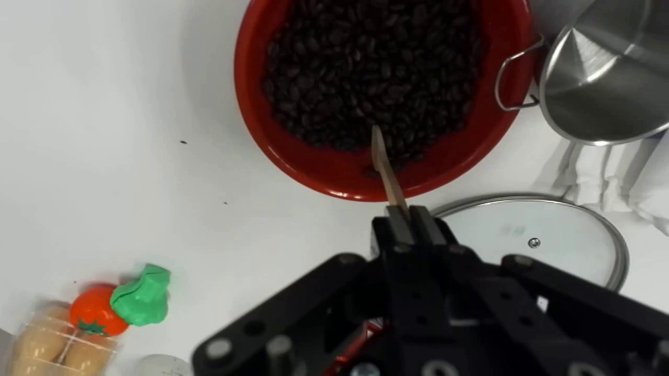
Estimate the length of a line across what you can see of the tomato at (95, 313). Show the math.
Actual size ≈ 5.2 cm
Edges: (87, 288), (103, 334)
Size in the image = √((103 − 87)² + (334 − 288)²) = 49 px
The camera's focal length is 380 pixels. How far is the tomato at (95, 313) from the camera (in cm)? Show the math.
Depth = focal length × actual size / size in the image = 380 × 5.2 / 49 = 40.3 cm
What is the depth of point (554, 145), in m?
0.29
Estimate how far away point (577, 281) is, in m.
0.12
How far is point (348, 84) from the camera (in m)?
0.26
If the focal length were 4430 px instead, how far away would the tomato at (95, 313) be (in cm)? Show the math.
Depth = focal length × actual size / size in the image = 4430 × 5.2 / 49 = 470.1 cm
